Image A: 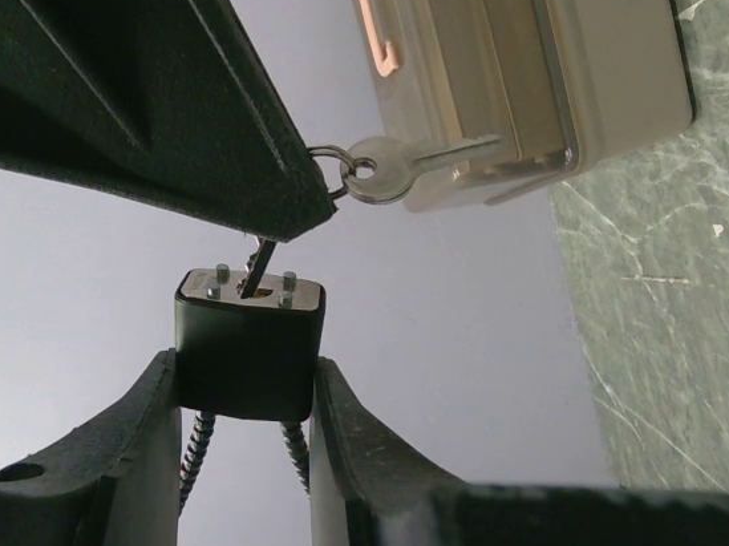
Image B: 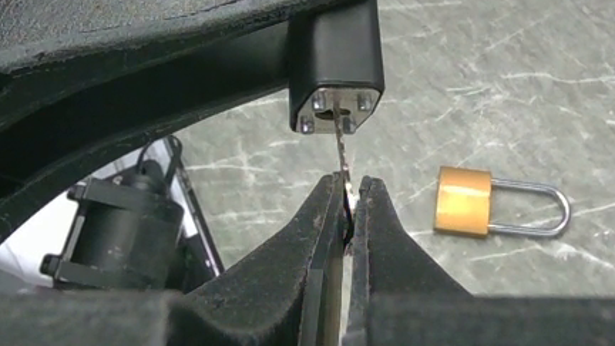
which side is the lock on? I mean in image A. left
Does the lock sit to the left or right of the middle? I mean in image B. right
